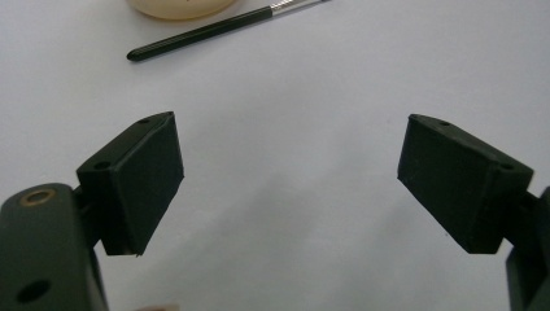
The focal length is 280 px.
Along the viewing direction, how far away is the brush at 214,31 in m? 0.19
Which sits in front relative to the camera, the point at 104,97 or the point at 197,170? point at 197,170
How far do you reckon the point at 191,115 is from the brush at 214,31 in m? 0.07
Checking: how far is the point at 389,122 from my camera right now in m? 0.15
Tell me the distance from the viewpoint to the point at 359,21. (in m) 0.19
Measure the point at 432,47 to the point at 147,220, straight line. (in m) 0.19
